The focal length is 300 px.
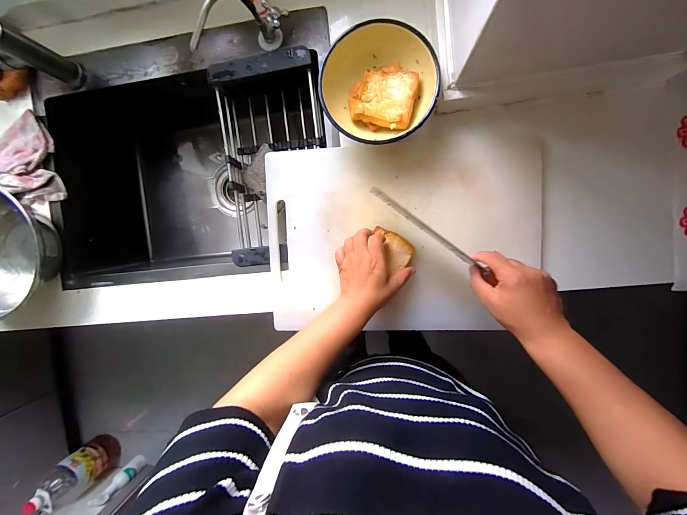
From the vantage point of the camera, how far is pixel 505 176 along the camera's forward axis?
47.2 cm

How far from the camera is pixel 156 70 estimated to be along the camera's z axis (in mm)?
531

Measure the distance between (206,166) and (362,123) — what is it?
74.7 cm

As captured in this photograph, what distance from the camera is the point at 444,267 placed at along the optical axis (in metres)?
0.498

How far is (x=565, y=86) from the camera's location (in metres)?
0.458

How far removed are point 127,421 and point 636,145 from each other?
2.299 metres

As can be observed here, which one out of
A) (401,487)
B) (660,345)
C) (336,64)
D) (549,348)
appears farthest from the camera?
(660,345)

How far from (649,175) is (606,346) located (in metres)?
0.926

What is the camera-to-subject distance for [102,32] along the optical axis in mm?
539

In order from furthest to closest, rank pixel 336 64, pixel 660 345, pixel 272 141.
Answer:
pixel 660 345 > pixel 272 141 > pixel 336 64

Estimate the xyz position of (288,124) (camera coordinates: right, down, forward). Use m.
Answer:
(-0.108, -0.263, 0.588)

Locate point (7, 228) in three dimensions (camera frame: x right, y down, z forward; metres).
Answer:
(-0.651, -0.056, 0.579)

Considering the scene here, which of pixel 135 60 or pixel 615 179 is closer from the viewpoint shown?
pixel 615 179

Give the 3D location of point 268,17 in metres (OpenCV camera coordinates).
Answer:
(-0.118, -0.375, 0.467)

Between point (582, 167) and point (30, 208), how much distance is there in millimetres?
945

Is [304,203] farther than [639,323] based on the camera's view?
No

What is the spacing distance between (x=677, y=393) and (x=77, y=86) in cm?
186.7

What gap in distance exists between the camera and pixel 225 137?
54.1cm

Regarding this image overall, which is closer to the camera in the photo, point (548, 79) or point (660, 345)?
point (548, 79)

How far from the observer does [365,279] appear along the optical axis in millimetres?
431

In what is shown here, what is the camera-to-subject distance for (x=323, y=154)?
0.497 meters

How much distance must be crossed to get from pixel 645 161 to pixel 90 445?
2.176 meters

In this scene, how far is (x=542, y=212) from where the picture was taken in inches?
18.49
